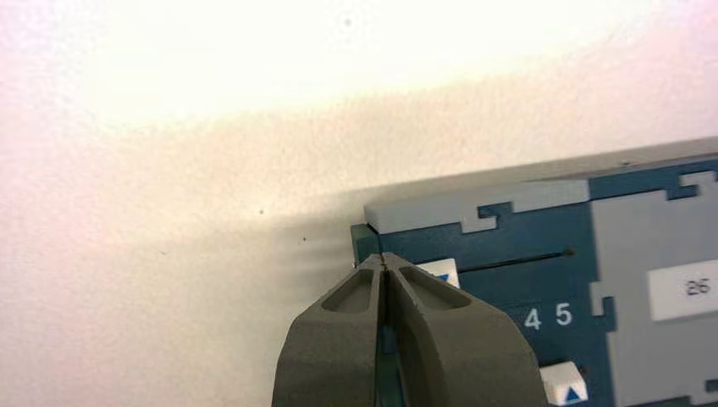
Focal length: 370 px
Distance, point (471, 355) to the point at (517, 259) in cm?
11
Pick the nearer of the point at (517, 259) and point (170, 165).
point at (517, 259)
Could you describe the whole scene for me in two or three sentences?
A dark two-fingered gripper reaches in from the bottom, over the corner of a dark blue and grey board. The board has puzzle-like interlocking edges, white printing and small white pieces with blue triangles. It sits on a pale, speckled surface with a bright glare across the top.
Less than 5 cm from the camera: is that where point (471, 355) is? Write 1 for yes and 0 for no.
0
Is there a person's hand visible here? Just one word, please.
No
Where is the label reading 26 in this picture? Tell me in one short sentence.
It is on the grey panel at the right side of the board.
